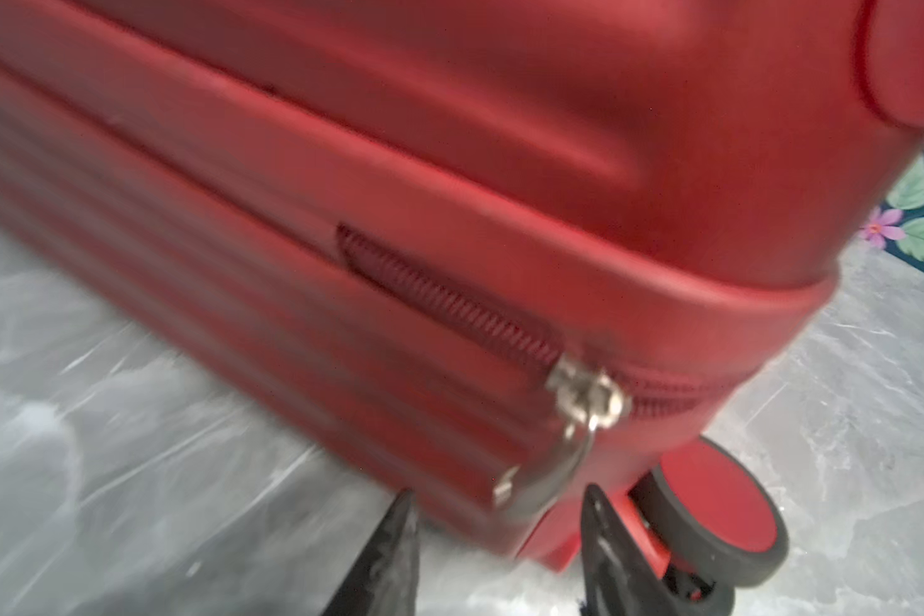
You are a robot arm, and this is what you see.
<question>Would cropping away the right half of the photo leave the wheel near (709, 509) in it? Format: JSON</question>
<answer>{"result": "no"}</answer>
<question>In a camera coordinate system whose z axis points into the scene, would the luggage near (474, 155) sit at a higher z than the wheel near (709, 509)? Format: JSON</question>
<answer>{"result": "no"}</answer>
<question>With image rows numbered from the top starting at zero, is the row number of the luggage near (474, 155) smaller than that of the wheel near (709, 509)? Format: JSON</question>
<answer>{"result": "yes"}</answer>
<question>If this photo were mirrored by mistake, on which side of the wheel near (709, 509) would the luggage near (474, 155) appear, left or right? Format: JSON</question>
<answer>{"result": "right"}</answer>
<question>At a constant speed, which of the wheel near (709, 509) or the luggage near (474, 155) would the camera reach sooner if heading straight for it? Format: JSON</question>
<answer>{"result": "the luggage"}</answer>
